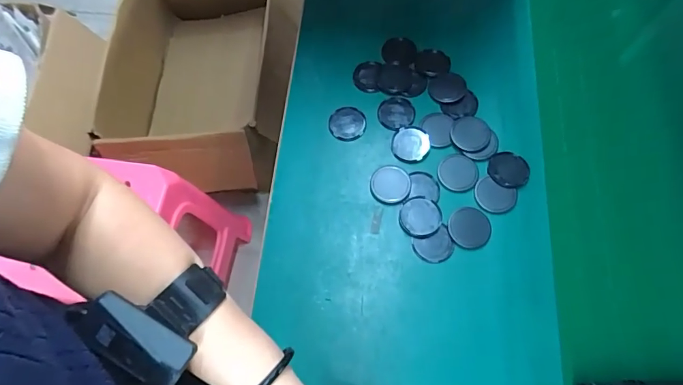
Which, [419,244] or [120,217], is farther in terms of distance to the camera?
[419,244]

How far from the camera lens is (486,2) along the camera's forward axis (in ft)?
2.239

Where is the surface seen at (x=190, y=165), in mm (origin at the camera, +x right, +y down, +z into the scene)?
(-376, -67, 1051)

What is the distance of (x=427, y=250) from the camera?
51.1 centimetres

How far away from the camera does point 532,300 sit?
503 mm

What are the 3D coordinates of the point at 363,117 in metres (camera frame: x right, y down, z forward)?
(0.031, -0.103, 0.585)

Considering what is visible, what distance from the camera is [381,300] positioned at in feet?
1.622

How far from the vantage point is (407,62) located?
24.23 inches

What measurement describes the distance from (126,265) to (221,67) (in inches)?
43.47

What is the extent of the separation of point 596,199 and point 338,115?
5.136 feet

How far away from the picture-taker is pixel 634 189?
1637 millimetres

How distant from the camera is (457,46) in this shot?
65.5cm

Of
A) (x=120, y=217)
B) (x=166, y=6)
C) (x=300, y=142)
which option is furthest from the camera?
(x=166, y=6)

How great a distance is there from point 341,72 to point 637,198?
1546mm

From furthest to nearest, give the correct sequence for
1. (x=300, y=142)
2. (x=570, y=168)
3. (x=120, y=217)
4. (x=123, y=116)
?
(x=570, y=168) → (x=123, y=116) → (x=300, y=142) → (x=120, y=217)

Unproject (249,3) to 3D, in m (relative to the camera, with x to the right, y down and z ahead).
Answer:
(-0.305, -0.623, 1.397)

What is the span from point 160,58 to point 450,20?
966 mm

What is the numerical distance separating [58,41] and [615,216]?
2068 mm

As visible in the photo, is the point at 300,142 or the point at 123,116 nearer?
the point at 300,142

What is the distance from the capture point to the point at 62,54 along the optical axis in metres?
1.282

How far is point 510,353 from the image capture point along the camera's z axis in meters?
0.493

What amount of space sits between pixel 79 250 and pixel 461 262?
1.288 feet

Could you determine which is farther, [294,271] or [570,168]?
[570,168]
